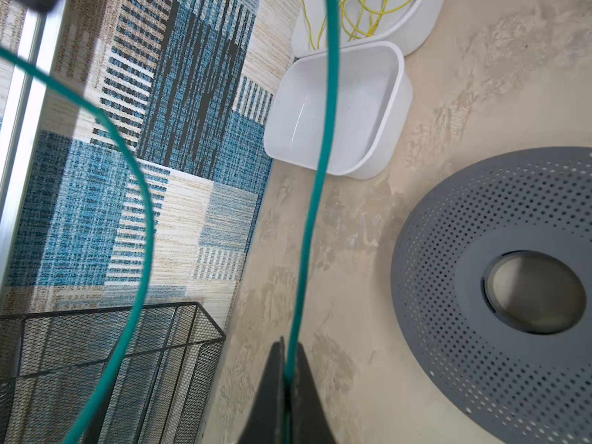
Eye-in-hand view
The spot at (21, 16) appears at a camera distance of 29.4 centimetres.
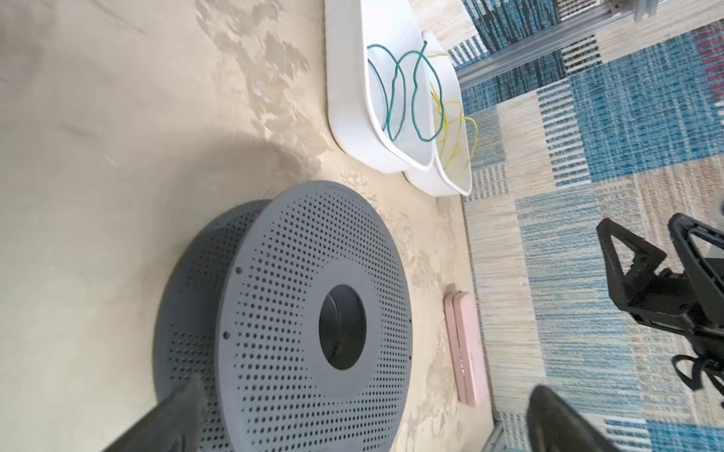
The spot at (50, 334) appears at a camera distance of 16.3 centimetres.
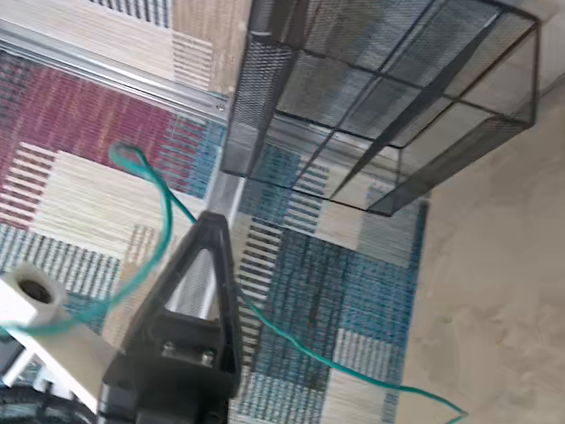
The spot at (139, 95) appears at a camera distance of 84.4 centimetres.
